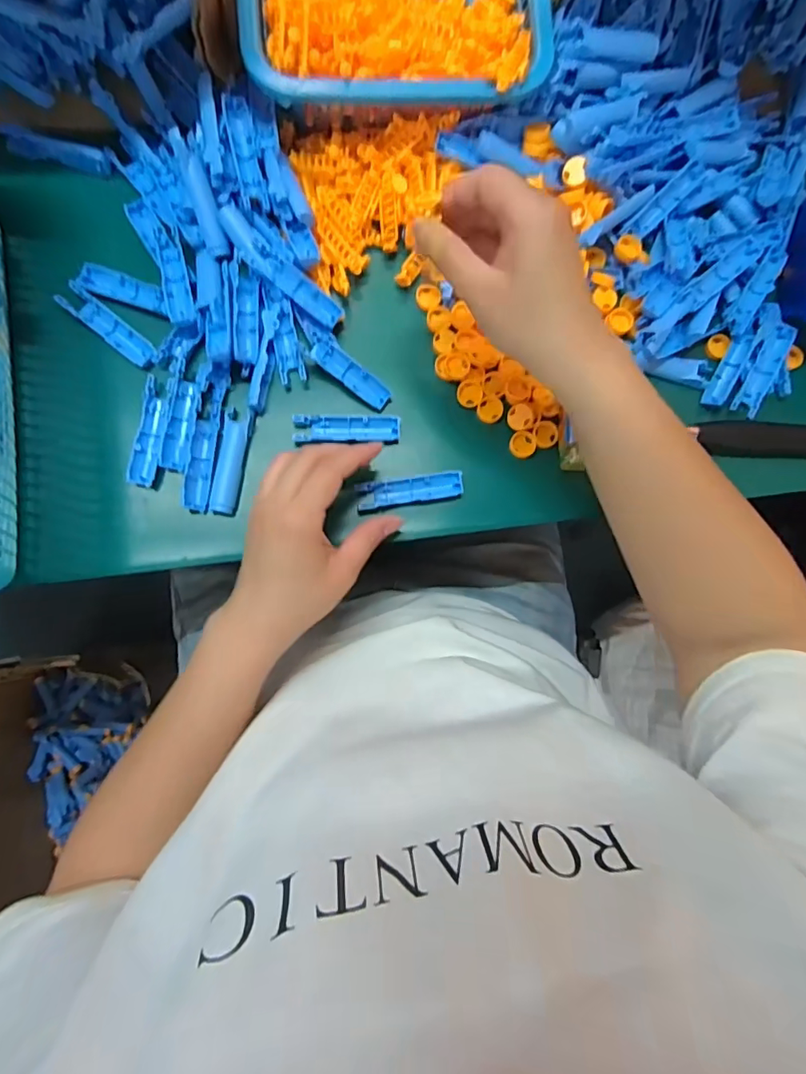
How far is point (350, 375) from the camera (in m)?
0.38
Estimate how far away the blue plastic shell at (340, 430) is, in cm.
38.5
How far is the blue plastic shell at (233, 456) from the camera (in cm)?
37.5
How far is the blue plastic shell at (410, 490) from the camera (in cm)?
38.4
